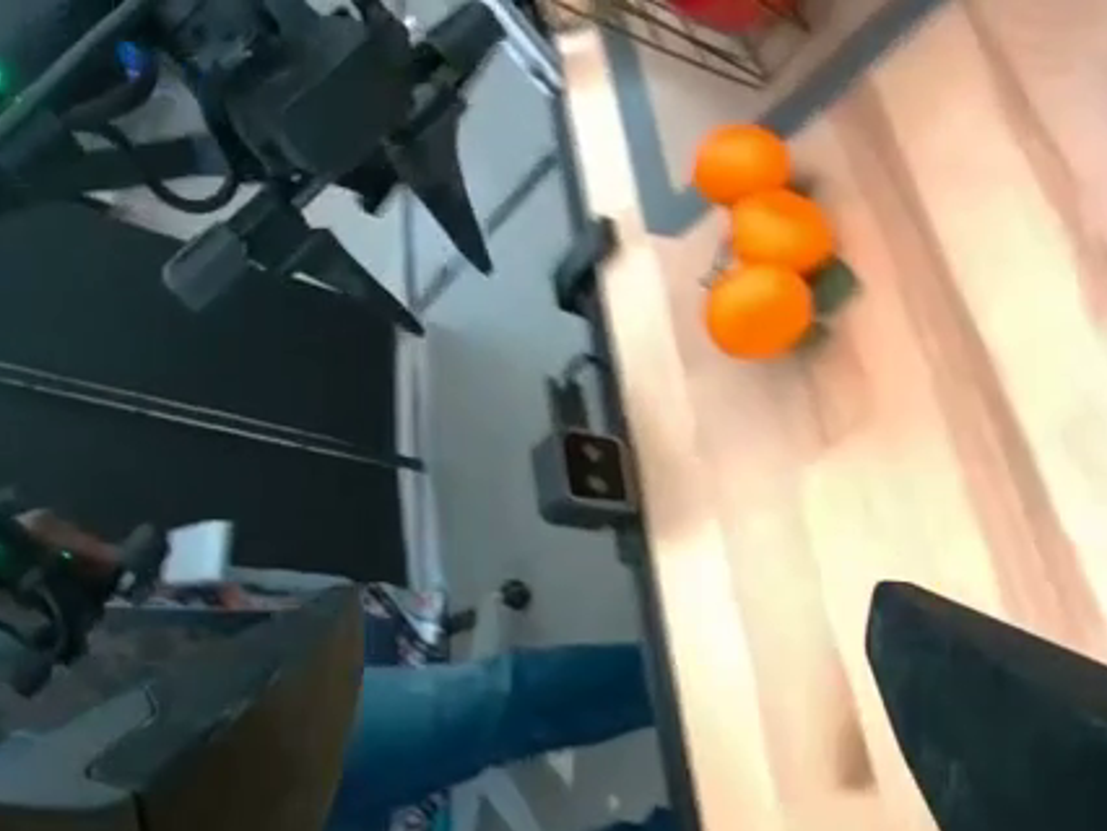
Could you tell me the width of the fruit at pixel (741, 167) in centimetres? The fruit at pixel (741, 167) is roughly 4.1 cm across.
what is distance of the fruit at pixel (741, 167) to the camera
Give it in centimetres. In camera coordinates, the fruit at pixel (741, 167) has a depth of 36.8 cm.
